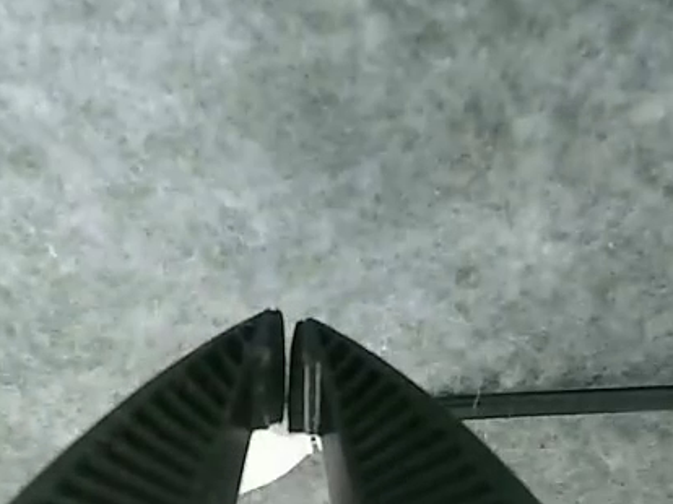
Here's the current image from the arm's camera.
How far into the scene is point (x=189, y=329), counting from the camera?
about 6.0 in
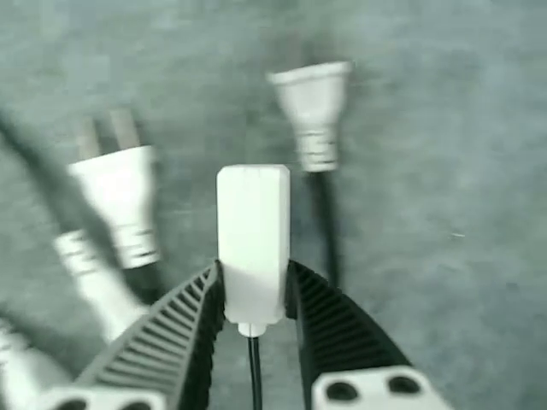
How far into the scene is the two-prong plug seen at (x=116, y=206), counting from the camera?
about 5.1 in
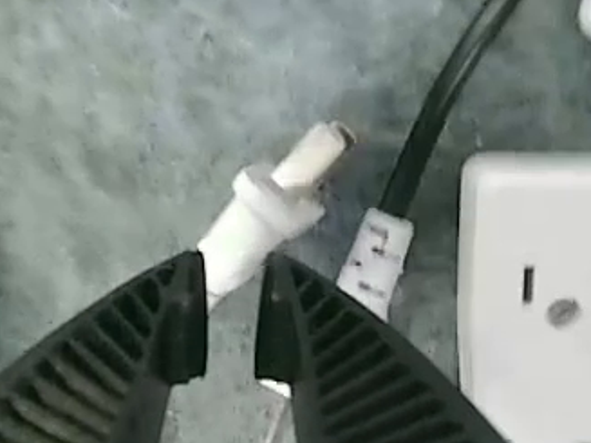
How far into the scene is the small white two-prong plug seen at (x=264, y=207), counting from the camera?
about 6.0 in
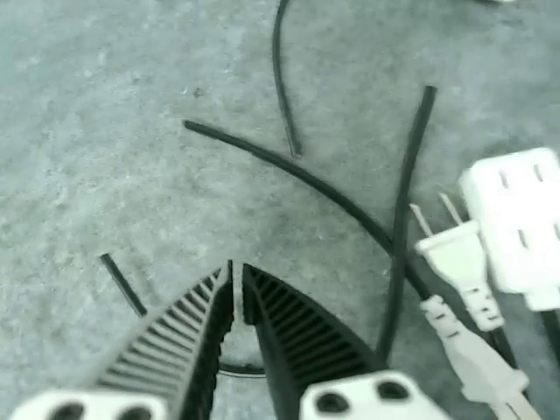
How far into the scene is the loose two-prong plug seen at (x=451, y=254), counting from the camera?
about 5.6 in
